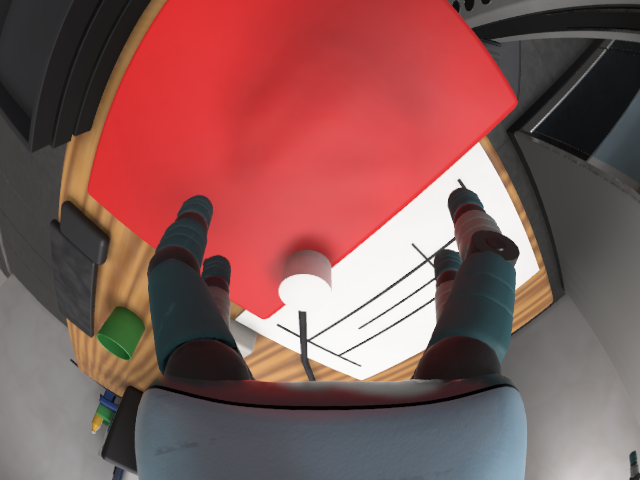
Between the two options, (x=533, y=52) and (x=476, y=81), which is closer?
(x=476, y=81)

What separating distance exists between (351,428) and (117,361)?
105.3 centimetres

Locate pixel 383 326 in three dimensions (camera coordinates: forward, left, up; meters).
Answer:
(0.423, -0.111, -0.152)

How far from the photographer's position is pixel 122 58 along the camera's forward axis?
194 millimetres

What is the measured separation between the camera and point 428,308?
397mm

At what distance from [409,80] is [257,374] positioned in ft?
2.108

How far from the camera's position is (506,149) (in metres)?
0.954

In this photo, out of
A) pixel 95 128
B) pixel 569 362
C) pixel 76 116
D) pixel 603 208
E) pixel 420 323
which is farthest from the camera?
pixel 569 362

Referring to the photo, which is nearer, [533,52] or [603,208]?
[603,208]

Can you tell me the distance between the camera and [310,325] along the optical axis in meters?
0.423

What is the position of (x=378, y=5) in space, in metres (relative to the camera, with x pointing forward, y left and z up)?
(0.114, -0.038, 0.153)

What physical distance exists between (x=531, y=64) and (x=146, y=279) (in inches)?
63.57

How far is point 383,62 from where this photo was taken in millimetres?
137

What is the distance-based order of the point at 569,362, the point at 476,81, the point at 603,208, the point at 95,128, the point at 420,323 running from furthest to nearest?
1. the point at 569,362
2. the point at 603,208
3. the point at 420,323
4. the point at 95,128
5. the point at 476,81

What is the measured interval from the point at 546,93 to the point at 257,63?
1413 millimetres

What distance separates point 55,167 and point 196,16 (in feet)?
6.361

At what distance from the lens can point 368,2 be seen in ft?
0.371

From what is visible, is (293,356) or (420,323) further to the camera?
(293,356)

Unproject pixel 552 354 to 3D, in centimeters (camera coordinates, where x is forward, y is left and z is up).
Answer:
(135.5, -194.6, -95.8)

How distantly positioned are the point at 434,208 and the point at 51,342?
4.350 meters

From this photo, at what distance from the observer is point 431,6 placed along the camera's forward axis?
11.0 centimetres

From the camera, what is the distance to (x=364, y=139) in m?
0.168

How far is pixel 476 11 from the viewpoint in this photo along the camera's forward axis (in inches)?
13.98
